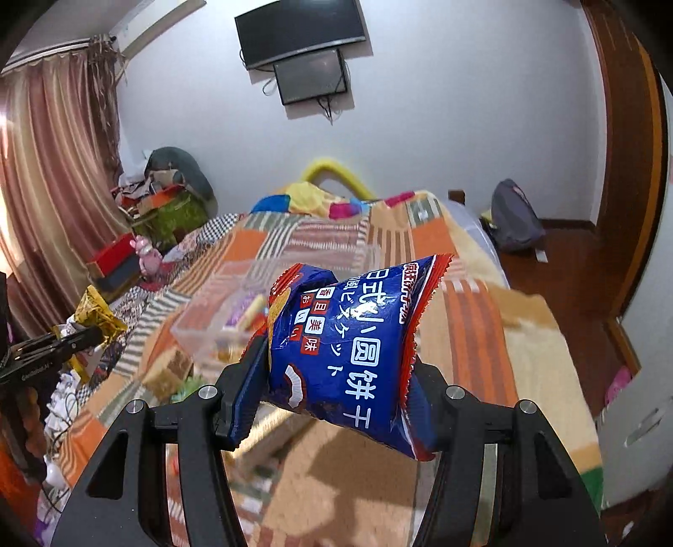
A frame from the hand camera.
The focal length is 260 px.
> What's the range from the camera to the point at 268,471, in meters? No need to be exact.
0.19 meters
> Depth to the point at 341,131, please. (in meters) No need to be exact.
1.38 meters
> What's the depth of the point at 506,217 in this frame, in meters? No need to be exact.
1.24 meters
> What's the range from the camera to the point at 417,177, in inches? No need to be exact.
58 inches
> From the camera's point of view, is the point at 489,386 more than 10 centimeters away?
yes
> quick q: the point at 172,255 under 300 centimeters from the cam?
yes
